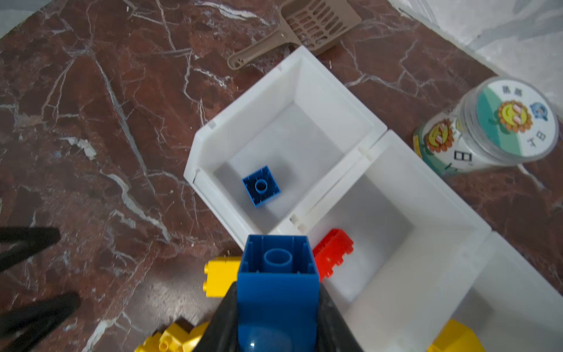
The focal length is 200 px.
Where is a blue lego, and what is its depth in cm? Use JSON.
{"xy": [278, 282], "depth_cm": 7.0}
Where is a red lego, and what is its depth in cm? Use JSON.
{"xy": [335, 246], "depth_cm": 21.0}
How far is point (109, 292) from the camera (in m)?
0.23
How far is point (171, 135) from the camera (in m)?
0.27
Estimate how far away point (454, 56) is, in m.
0.31
